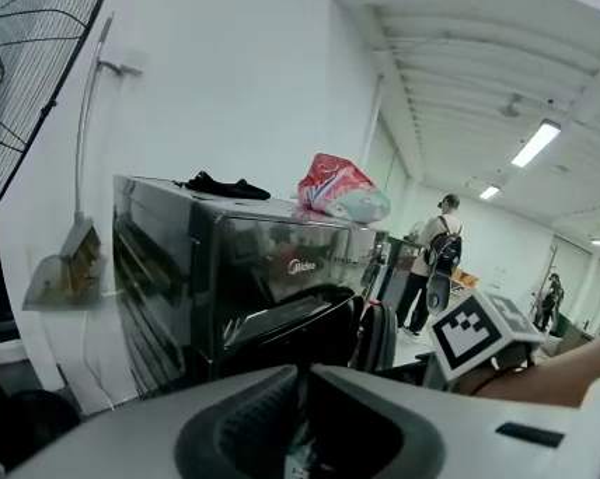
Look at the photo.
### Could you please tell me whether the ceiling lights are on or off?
The ceiling lights are on.

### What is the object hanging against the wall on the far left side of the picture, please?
A broom with a dustpan

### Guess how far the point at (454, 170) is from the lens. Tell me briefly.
Roughly 3.71 meters from the viewpoint.

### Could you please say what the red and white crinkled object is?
A plastic bag

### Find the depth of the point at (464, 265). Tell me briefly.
Somewhere near 4.00 meters.

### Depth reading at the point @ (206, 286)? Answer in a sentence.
That's 0.15 meters.

